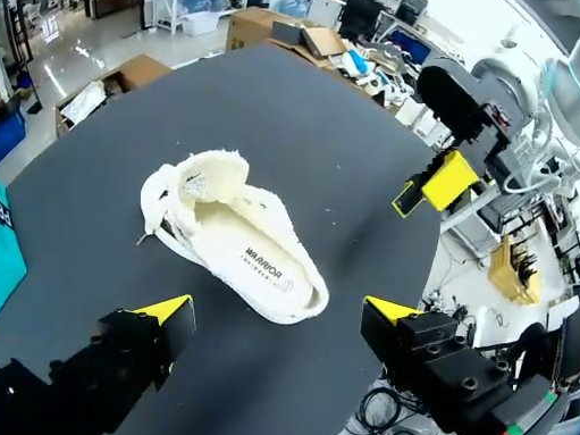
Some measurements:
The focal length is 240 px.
how far away is the printed insole at (260, 268) from the camera in this shot
10.7 inches
How far away from the viewer does point (237, 211) sit?
10.1 inches
Which of point (320, 52) and point (334, 392) is at the greater distance from the camera?
Point (320, 52)
Using depth, how far is the printed insole at (260, 268) from point (335, 158)?
10.0 inches
between point (109, 208) and point (361, 203) which is further from camera
Point (361, 203)
